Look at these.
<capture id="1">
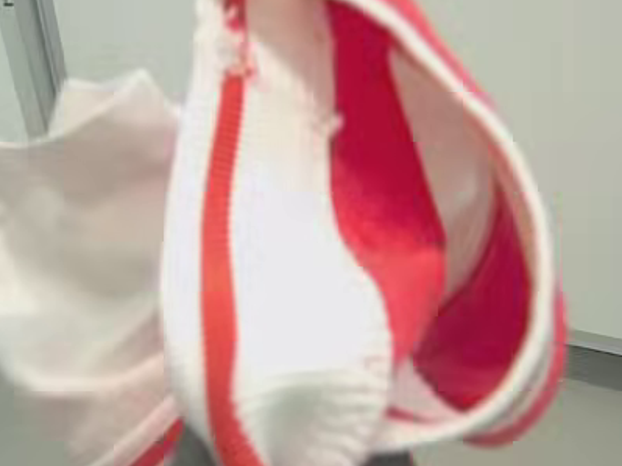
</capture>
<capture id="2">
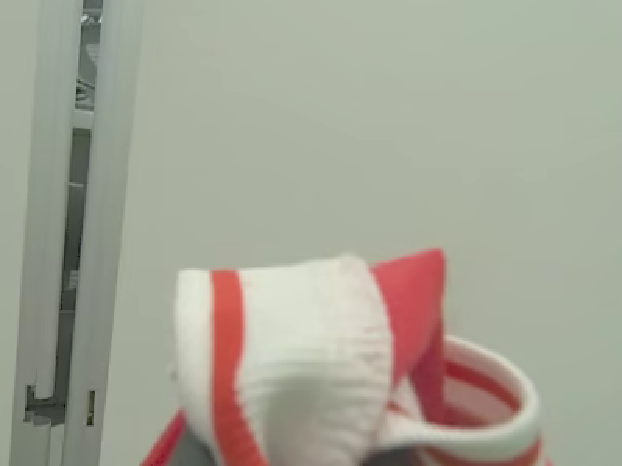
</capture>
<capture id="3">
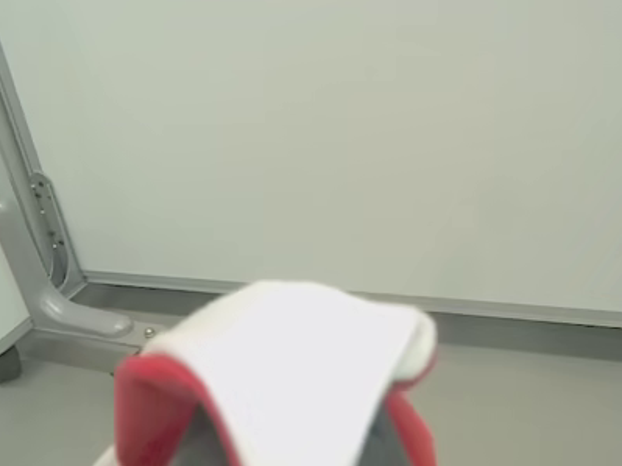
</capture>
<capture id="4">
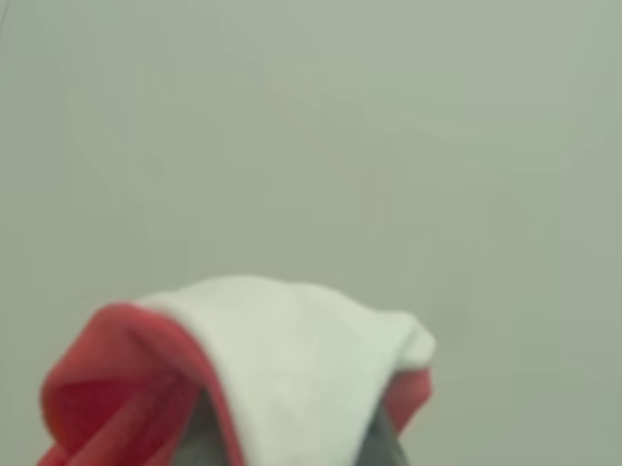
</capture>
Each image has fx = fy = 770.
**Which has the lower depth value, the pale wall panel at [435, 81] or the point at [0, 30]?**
point at [0, 30]

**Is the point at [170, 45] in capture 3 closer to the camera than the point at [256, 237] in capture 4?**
no

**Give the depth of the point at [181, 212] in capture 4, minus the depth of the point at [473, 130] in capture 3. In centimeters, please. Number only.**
-24.4

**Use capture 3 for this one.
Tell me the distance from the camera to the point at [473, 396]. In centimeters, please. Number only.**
86.4

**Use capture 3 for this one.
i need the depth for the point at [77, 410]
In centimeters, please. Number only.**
95.4

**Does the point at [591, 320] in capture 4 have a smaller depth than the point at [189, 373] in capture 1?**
no

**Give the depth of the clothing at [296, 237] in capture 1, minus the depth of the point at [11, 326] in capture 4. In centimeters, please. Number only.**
-41.6

